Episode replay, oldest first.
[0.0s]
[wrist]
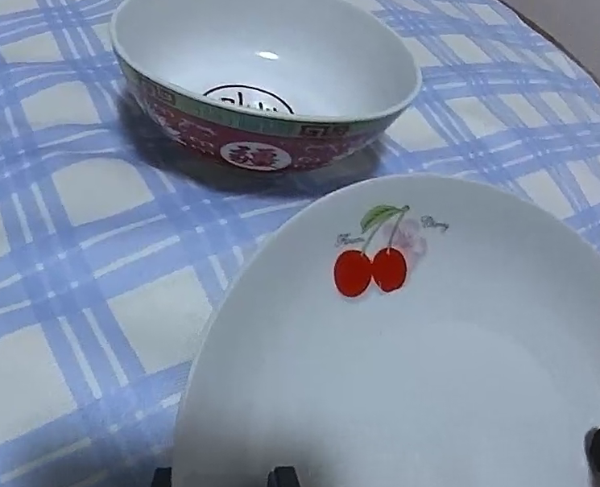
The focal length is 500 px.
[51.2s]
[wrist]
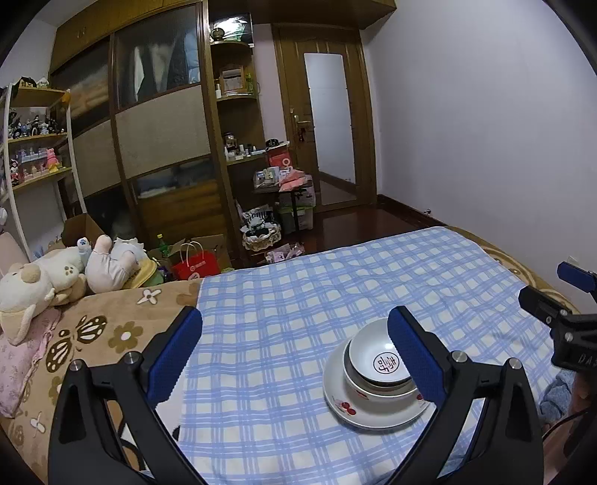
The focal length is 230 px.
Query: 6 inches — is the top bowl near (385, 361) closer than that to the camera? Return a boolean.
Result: false
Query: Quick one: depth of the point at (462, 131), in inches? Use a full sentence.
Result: In this image, the depth of the point at (462, 131) is roughly 44.0 inches.
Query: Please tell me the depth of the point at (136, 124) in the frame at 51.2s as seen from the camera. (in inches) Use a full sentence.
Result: The camera depth at the point at (136, 124) in the frame at 51.2s is 42.7 inches.
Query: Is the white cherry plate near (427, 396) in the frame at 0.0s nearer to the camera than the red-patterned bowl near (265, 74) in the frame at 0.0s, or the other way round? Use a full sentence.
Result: Between the red-patterned bowl near (265, 74) in the frame at 0.0s and the white cherry plate near (427, 396) in the frame at 0.0s, the one closer to the camera is the white cherry plate.
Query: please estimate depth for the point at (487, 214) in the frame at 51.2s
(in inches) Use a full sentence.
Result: The point at (487, 214) in the frame at 51.2s lies at roughly 43.8 inches from the camera.
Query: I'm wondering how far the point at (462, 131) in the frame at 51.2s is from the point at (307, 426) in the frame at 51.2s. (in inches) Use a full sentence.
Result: The distance of the point at (307, 426) in the frame at 51.2s from the point at (462, 131) in the frame at 51.2s is about 68.7 inches.
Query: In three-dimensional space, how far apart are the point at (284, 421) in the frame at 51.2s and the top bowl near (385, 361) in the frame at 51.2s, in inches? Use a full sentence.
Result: A straight line from the point at (284, 421) in the frame at 51.2s to the top bowl near (385, 361) in the frame at 51.2s would be 7.1 inches long.
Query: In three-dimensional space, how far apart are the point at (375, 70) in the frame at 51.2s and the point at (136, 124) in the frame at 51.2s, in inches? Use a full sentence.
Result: The straight-line distance between the point at (375, 70) in the frame at 51.2s and the point at (136, 124) in the frame at 51.2s is 85.6 inches.
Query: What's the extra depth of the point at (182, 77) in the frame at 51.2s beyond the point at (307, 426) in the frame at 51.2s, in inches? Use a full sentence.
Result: With the point at (307, 426) in the frame at 51.2s set to zero depth, the point at (182, 77) in the frame at 51.2s sits at 31.6 inches.
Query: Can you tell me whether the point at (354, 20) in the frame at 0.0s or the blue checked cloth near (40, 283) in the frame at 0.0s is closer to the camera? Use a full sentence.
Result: Out of the point at (354, 20) in the frame at 0.0s and the blue checked cloth near (40, 283) in the frame at 0.0s, closest to the camera is the blue checked cloth near (40, 283) in the frame at 0.0s.
